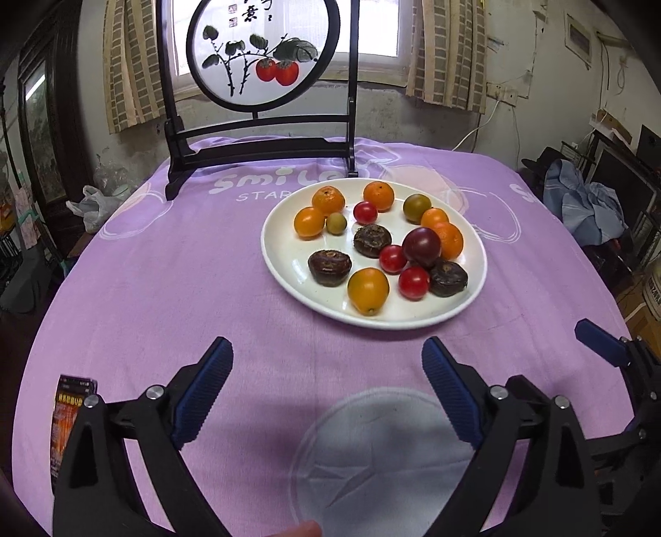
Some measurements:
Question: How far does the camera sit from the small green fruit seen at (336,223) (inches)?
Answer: Roughly 11.7 in.

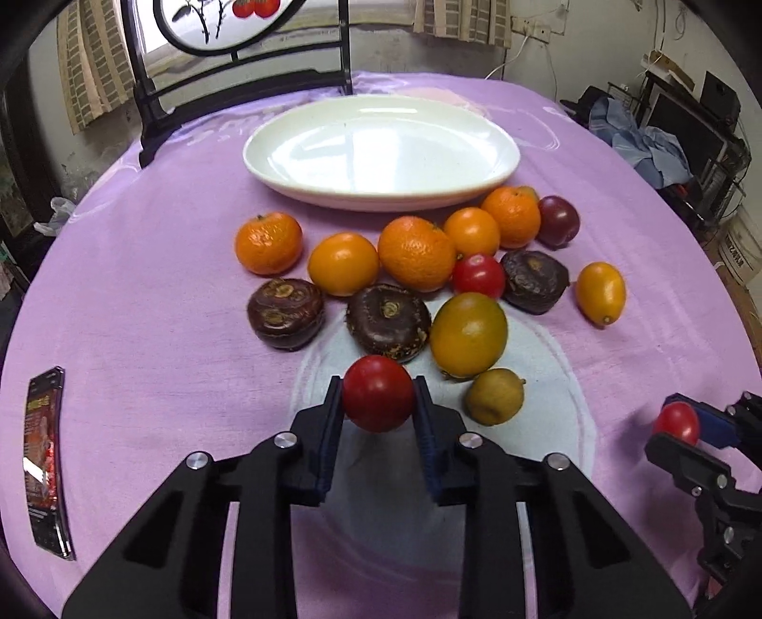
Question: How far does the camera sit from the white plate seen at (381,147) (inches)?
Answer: Roughly 10.2 in.

